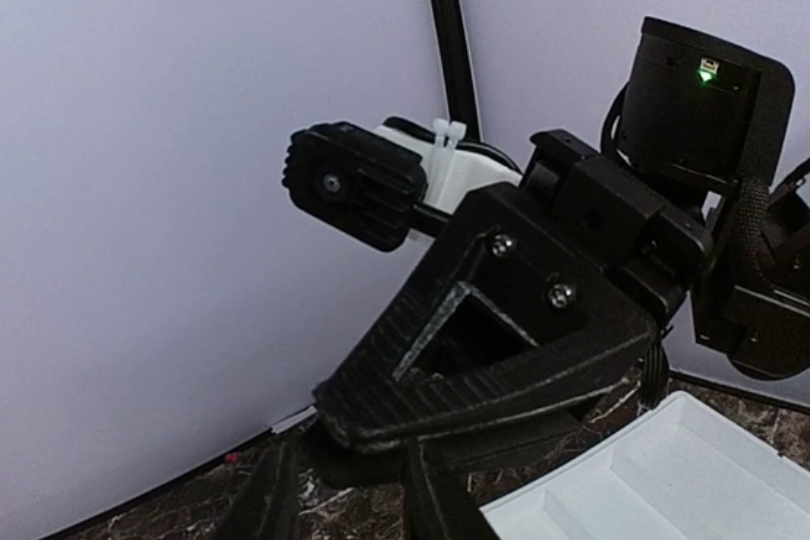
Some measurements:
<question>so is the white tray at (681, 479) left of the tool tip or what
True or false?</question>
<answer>False.</answer>
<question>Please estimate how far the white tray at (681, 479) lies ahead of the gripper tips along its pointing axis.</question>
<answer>I'd say 14.3 centimeters.</answer>
